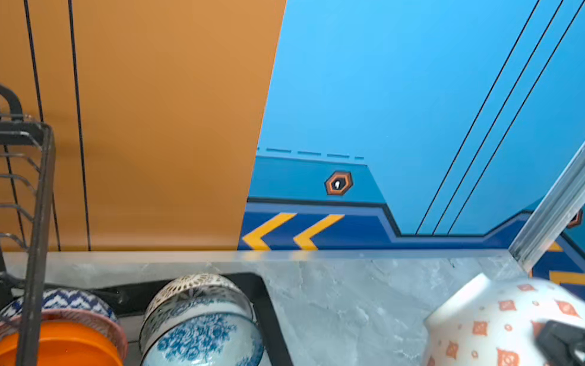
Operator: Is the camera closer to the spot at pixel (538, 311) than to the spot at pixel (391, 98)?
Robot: yes
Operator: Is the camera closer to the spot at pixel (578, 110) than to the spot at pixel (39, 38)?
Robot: no
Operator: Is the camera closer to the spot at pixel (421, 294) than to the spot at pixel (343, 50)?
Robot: no
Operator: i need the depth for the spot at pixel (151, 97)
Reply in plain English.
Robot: Along the camera's viewing axis, the spot at pixel (151, 97) is 46 centimetres out.
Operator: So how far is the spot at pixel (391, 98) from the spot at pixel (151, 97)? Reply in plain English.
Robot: Taking depth into account, the spot at pixel (391, 98) and the spot at pixel (151, 97) are 30 centimetres apart.
